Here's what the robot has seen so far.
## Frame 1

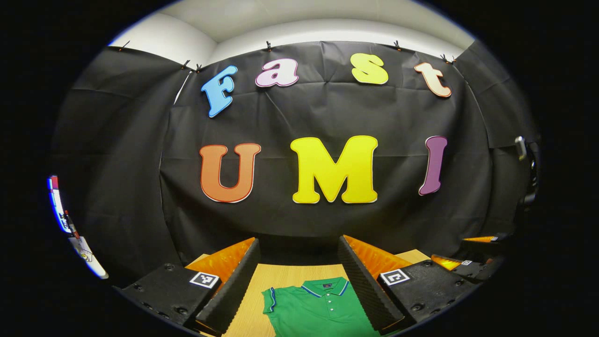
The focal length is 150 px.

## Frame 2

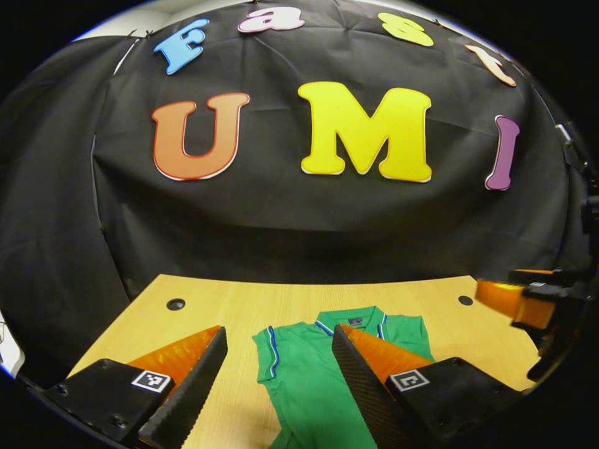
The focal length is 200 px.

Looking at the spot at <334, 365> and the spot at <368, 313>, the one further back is the spot at <368, 313>.
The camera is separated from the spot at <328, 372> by 227 millimetres.
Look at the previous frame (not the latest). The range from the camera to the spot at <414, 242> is 508 millimetres.
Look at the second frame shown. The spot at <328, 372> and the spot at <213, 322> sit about 241 millimetres from each other.
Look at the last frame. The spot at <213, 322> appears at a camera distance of 323 millimetres.
